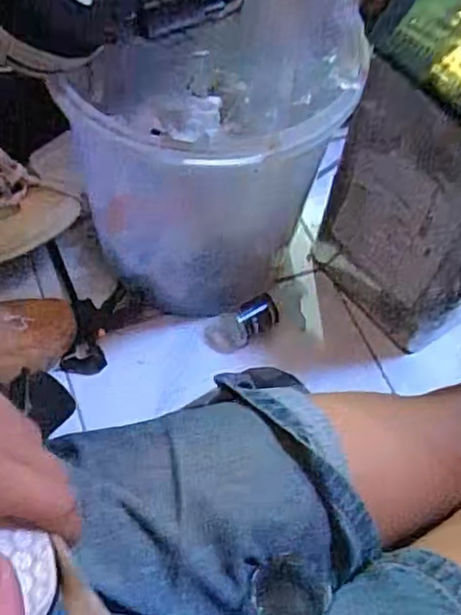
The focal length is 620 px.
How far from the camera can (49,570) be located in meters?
0.217

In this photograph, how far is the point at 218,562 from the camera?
352 mm

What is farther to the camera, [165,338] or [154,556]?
[165,338]

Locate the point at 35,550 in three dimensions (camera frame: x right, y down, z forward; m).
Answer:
(-0.076, 0.094, 0.219)

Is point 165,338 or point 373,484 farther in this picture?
point 165,338

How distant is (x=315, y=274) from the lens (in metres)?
0.699

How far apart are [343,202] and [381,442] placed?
0.895 ft

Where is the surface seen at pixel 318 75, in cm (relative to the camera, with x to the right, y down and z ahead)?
(6.3, -16.6, 51.9)

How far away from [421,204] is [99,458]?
0.343m

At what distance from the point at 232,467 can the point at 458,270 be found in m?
0.291

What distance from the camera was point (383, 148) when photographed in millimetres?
556

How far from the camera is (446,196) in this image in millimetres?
528

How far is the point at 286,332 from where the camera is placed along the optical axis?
2.088 ft

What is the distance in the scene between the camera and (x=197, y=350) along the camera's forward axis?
626mm

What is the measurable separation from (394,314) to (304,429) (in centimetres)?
26.2

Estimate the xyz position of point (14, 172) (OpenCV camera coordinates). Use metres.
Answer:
(-0.209, -0.122, 0.618)

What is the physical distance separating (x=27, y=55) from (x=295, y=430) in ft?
1.010

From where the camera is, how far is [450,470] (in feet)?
1.493

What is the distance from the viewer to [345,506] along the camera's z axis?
0.391 m

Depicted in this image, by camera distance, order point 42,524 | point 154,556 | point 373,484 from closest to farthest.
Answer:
1. point 42,524
2. point 154,556
3. point 373,484

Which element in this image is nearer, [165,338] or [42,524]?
[42,524]

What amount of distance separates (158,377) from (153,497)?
0.863 ft

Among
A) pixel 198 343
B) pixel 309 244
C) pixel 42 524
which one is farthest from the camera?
pixel 309 244
